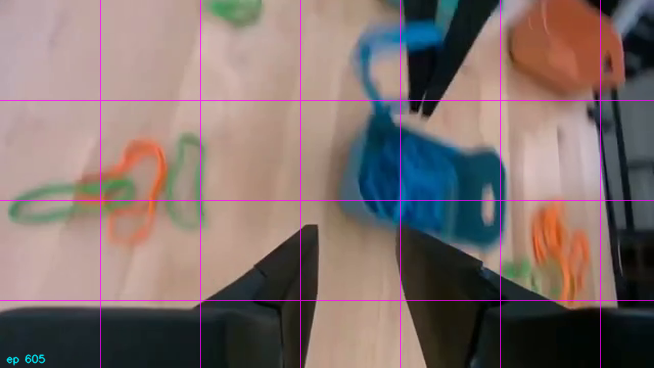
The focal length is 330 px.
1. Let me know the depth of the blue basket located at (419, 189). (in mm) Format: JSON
{"answer_mm": 307}
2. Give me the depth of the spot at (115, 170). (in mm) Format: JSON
{"answer_mm": 247}
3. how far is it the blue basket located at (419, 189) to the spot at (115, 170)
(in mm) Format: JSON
{"answer_mm": 252}
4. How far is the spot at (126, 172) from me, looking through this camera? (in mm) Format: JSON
{"answer_mm": 250}
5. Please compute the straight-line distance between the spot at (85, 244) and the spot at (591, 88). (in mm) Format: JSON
{"answer_mm": 612}
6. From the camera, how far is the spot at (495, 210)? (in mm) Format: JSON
{"answer_mm": 315}
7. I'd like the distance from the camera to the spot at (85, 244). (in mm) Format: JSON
{"answer_mm": 231}
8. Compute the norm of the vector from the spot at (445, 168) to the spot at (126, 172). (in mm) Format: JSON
{"answer_mm": 278}
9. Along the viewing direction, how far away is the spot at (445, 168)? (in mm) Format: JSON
{"answer_mm": 324}
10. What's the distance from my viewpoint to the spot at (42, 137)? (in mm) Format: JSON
{"answer_mm": 236}
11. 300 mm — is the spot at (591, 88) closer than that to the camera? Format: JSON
{"answer": false}
